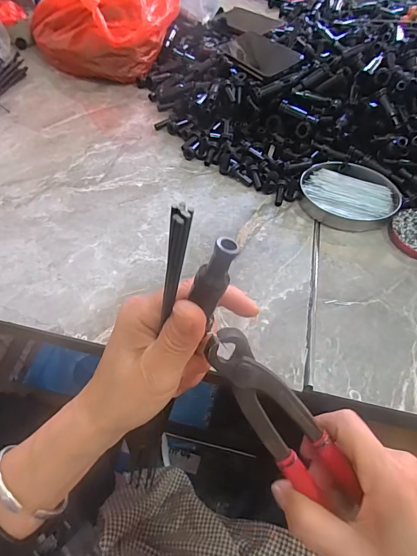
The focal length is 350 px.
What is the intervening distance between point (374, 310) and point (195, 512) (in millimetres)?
378

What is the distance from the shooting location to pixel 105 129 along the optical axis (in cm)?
56.2

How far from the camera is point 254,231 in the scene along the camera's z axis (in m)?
0.47

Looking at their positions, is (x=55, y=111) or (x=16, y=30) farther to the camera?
(x=16, y=30)

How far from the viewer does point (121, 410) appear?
8.34 inches

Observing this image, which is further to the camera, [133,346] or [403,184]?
[403,184]

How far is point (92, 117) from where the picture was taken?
22.69 inches

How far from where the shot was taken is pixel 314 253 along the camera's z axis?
456 millimetres

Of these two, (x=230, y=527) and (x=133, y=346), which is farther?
(x=230, y=527)

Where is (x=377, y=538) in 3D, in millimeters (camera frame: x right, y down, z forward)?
(95, 147, 198)

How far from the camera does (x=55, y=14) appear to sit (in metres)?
0.62

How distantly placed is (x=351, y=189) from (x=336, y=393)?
0.29m

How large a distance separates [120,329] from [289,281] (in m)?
0.26

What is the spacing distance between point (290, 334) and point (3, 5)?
759mm

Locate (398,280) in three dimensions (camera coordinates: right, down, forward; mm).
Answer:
(238, 3, 439)

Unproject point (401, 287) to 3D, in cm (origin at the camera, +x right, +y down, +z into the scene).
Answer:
(23.8, 1.2, 43.3)

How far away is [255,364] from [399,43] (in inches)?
24.34

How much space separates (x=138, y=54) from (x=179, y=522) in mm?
751

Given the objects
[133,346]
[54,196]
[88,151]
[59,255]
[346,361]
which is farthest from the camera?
[88,151]

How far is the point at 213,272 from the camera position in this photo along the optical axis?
0.18m

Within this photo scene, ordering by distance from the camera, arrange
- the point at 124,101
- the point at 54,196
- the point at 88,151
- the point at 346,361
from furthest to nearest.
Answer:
the point at 124,101
the point at 88,151
the point at 54,196
the point at 346,361

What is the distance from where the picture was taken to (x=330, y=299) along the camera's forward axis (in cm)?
41.9

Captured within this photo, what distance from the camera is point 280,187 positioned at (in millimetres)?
501
